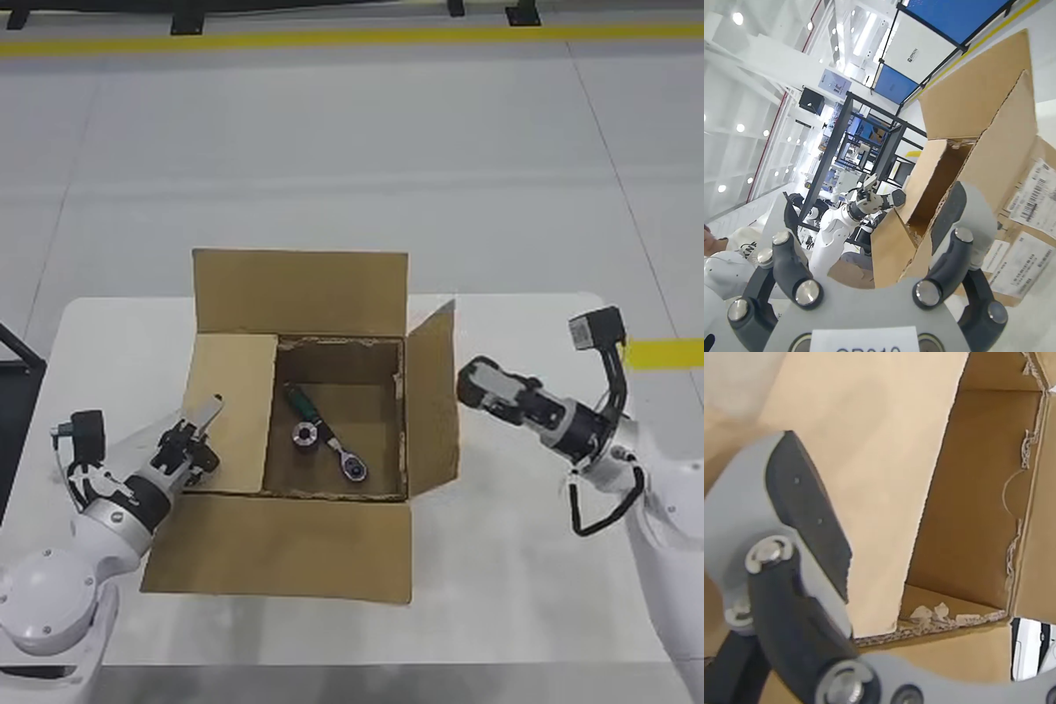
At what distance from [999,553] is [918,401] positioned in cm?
22.2

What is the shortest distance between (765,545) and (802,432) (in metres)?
0.052

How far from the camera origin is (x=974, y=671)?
25.8 cm

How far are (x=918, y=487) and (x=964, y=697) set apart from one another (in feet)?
0.434

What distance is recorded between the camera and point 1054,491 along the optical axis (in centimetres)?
33.7

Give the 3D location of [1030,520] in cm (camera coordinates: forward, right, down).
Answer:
(34.4, 14.2, -0.3)

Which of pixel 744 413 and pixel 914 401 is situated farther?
pixel 914 401

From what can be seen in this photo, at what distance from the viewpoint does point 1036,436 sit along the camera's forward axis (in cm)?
34.2

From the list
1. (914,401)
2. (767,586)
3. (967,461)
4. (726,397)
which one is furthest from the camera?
(967,461)

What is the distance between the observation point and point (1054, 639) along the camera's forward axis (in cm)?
226.2

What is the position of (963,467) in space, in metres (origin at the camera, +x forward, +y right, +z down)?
(0.394, 0.087, -0.063)

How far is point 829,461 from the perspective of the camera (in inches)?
5.65

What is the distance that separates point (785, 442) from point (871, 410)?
2.02 inches

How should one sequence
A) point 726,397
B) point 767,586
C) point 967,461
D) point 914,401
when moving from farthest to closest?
1. point 967,461
2. point 914,401
3. point 726,397
4. point 767,586

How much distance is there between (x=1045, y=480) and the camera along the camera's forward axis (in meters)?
0.342

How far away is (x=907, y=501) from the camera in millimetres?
184

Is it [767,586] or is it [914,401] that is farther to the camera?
[914,401]

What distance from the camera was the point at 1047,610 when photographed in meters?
0.330

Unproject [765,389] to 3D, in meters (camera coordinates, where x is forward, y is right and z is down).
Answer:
(0.116, -0.034, -0.041)

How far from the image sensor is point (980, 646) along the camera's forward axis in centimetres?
27.4

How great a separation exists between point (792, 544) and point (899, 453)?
0.303ft

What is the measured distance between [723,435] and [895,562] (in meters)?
0.101

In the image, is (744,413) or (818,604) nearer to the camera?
(818,604)
